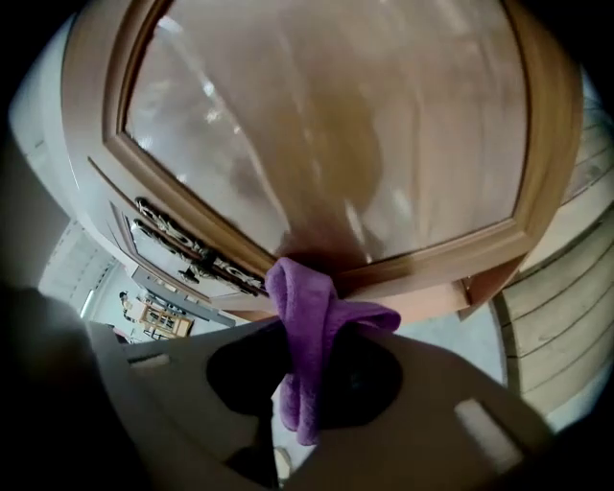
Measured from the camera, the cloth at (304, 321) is 8.1cm away.
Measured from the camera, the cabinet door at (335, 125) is 4.8cm away.
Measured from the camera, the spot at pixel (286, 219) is 9.5cm away.
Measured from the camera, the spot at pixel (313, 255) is 11.1cm away.
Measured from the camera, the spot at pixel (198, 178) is 6.2cm away.
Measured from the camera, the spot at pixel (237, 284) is 13.3cm away.
